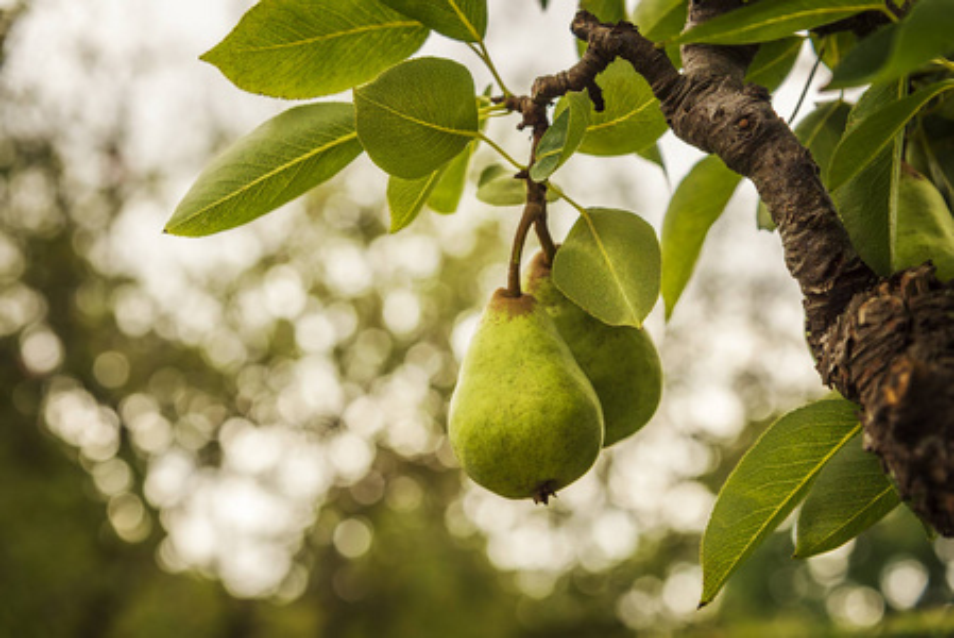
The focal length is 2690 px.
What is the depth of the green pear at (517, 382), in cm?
106.3
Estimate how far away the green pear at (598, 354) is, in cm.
110.8
